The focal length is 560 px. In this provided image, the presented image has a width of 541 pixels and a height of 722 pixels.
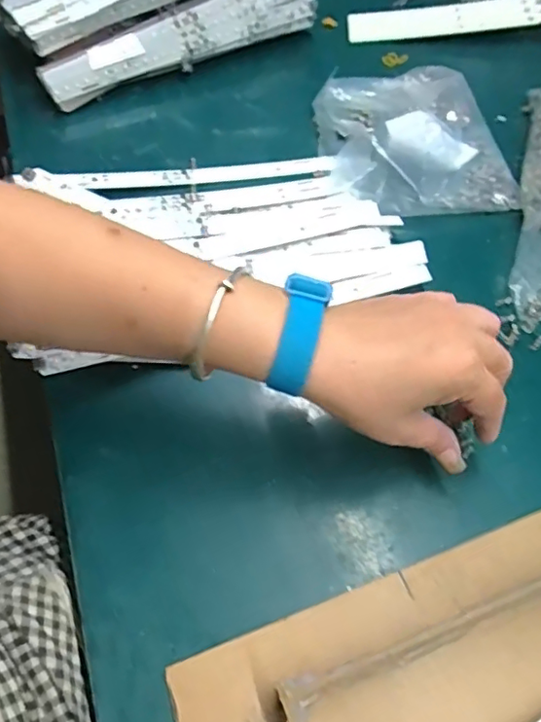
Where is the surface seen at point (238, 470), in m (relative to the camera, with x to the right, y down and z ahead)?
(-0.021, 0.071, 0.365)

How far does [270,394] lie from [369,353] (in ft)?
0.407

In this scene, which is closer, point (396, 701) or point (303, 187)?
point (396, 701)

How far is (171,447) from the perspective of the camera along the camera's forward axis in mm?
372

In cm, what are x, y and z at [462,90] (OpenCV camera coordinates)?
(18.4, -26.0, 53.9)

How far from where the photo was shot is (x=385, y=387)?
28.2cm

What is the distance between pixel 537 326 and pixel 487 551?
0.581 feet

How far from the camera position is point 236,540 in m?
0.338

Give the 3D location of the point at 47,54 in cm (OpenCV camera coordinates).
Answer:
(-21.0, -28.8, 52.7)

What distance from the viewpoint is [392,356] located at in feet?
0.908

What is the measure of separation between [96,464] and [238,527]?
0.100 meters

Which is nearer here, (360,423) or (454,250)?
(360,423)

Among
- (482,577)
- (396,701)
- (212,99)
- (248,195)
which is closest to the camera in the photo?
(396,701)

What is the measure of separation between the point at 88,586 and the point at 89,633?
0.026 m

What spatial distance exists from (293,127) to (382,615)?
559mm

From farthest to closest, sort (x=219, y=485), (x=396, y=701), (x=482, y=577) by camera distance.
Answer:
1. (x=219, y=485)
2. (x=482, y=577)
3. (x=396, y=701)

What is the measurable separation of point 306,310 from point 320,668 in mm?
188

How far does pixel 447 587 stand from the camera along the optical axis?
0.317 meters

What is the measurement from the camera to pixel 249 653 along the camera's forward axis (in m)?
0.298

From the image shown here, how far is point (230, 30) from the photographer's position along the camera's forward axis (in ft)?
1.894

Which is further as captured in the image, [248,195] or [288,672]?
[248,195]

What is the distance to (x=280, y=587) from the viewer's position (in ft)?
1.047

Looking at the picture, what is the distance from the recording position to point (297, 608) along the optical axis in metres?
0.312
